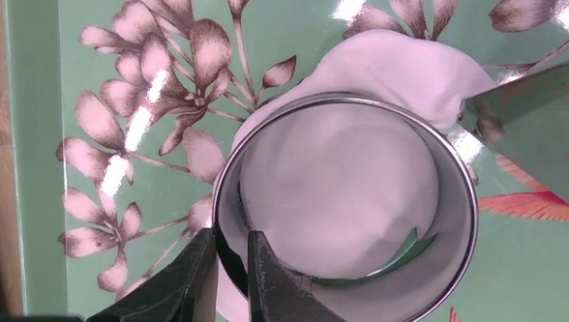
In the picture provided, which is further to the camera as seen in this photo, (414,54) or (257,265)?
(414,54)

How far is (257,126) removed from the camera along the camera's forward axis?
6.04 inches

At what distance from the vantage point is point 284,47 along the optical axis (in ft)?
0.506

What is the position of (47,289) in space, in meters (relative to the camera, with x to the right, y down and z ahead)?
(-0.110, 0.060, 0.183)

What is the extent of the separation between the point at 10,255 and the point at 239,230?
0.116m

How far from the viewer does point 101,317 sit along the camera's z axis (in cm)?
7.1

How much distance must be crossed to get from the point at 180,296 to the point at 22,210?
0.407 ft

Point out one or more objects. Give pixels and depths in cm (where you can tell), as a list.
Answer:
- white dough wrapper (404, 66): 14.8 cm
- metal ring (345, 106)

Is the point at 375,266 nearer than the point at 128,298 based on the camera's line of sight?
No

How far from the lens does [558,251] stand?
0.169m

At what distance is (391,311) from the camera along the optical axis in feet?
0.496

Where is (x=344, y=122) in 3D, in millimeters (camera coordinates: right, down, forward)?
(22, -14, 155)

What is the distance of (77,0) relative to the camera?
153mm

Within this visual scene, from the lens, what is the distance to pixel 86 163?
170 millimetres

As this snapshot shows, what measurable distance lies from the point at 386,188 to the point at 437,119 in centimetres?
3.1

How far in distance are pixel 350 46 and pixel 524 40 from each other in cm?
6.0

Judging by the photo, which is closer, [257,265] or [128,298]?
[128,298]

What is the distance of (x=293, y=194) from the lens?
163 millimetres
